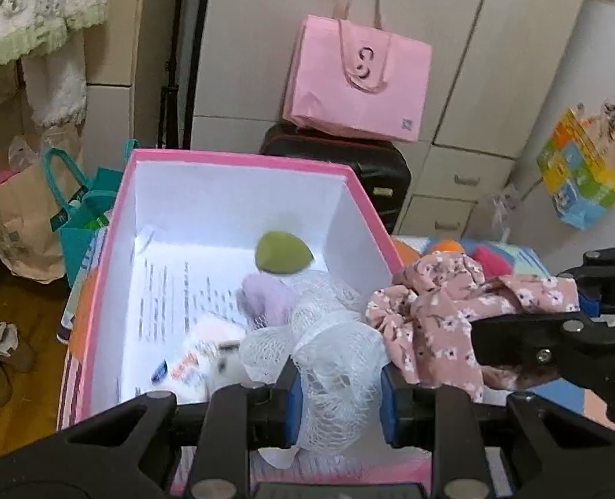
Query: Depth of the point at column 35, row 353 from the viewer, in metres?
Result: 0.962 metres
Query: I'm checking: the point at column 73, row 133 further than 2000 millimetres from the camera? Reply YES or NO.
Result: NO
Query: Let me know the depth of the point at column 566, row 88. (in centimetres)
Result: 108.2 centimetres
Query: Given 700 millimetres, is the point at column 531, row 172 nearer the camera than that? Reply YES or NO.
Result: NO
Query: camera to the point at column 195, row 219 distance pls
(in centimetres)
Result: 40.7 centimetres
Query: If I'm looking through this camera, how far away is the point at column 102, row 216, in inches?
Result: 38.0 inches
